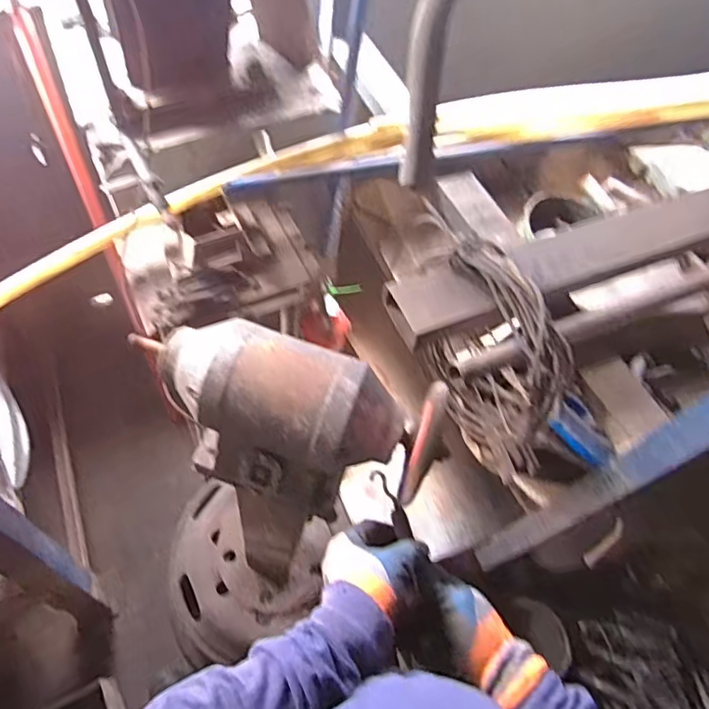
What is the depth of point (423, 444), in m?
0.558
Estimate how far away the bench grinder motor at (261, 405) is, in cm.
64.1
